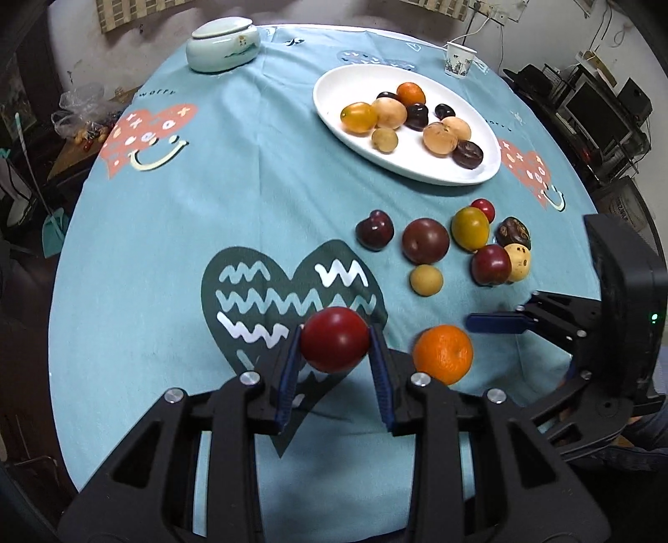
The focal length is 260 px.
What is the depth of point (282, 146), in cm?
24.5
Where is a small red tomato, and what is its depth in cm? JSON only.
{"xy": [335, 336], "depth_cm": 10.8}
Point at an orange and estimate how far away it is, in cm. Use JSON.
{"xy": [444, 351], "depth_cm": 15.6}
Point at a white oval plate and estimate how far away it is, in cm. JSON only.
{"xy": [344, 85], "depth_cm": 29.2}
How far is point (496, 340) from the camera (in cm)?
19.7
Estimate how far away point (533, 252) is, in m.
0.248
